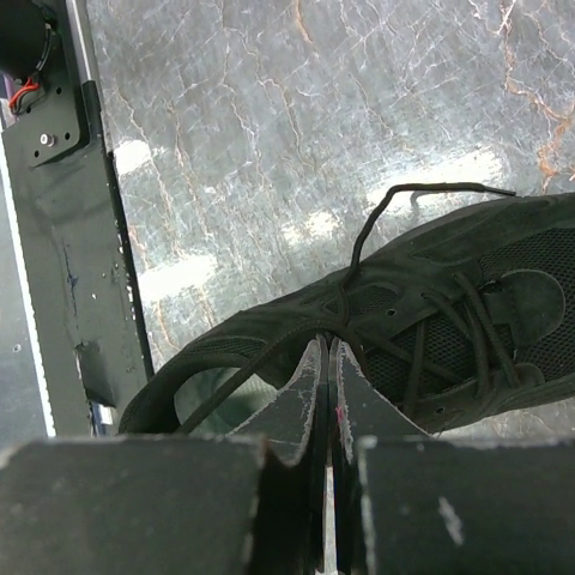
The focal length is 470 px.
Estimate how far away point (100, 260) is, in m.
0.378
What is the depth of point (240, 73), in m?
0.320
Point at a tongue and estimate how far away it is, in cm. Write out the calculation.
Location: (526, 300)
Opposite edges: (495, 324), (558, 285)
Apparent span = √((558 − 495)² + (324 − 285)²) = 74 px
Real span ≈ 2.8 cm
Distance = focal length × real span / apparent span = 470 × 2.8 / 74 = 17.8 cm
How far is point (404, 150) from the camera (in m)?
0.274
